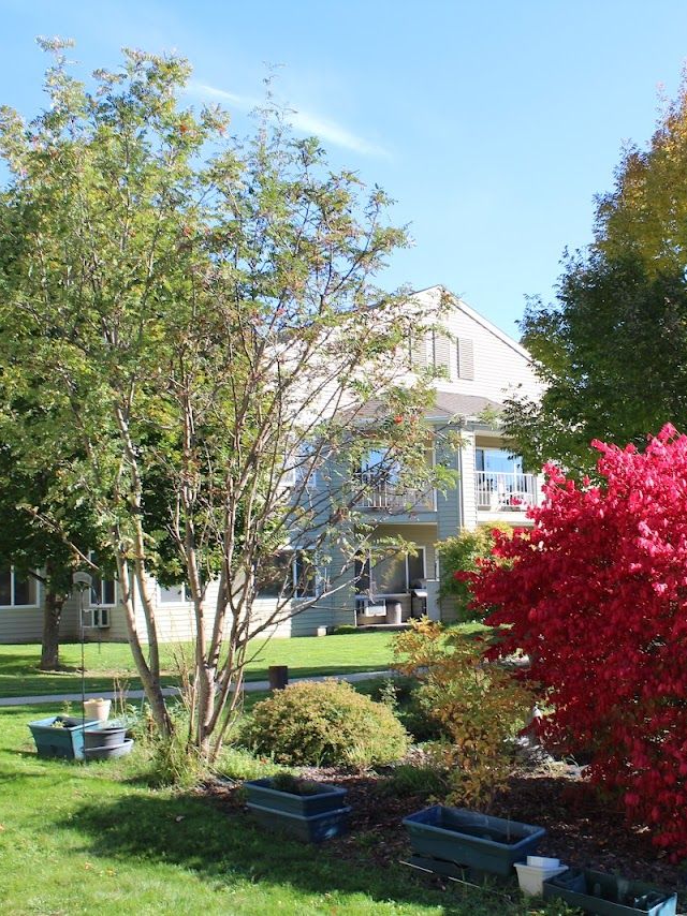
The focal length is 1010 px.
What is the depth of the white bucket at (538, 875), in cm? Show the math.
Edge pixels: (514, 867), (567, 867)
Physical span ≈ 27.6 cm
Span in the image = 567 − 514 = 53 px
Depth = focal length × physical span ÷ span in the image = 1010 × 27.6 ÷ 53 = 526.0 cm
